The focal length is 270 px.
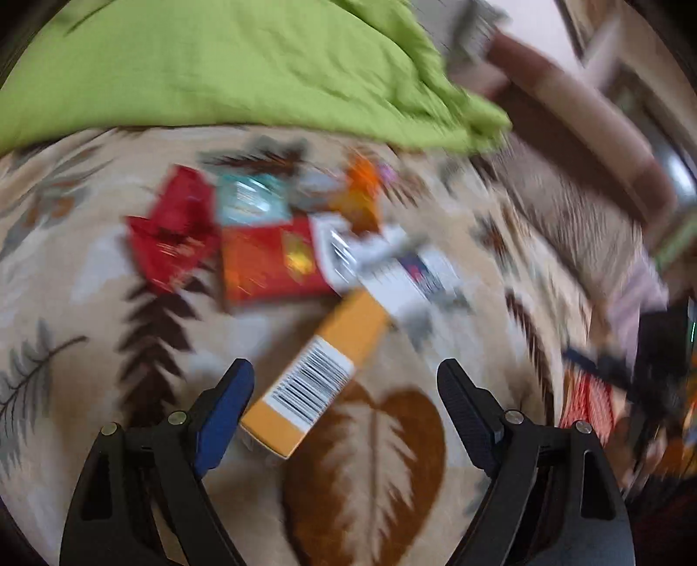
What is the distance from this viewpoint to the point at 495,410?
72 millimetres

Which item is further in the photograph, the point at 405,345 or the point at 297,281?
the point at 405,345

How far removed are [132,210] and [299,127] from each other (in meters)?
0.273

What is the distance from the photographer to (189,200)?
14.7 centimetres

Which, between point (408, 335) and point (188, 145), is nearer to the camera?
point (408, 335)

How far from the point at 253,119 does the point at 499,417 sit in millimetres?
387

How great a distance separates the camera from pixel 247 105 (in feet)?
0.883

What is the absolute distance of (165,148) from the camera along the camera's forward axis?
213mm

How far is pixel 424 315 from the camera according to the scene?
0.225 metres

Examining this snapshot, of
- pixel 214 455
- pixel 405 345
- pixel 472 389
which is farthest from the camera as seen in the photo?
pixel 405 345

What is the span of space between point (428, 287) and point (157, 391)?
0.190m

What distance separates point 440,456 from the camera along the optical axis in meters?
0.151

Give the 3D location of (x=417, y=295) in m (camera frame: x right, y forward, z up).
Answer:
(0.050, 0.183, -0.004)

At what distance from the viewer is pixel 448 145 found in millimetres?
535

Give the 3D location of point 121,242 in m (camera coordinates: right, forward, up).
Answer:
(-0.147, 0.127, 0.031)

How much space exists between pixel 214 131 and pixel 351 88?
26.4 cm

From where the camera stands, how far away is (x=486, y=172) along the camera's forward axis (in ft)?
1.924

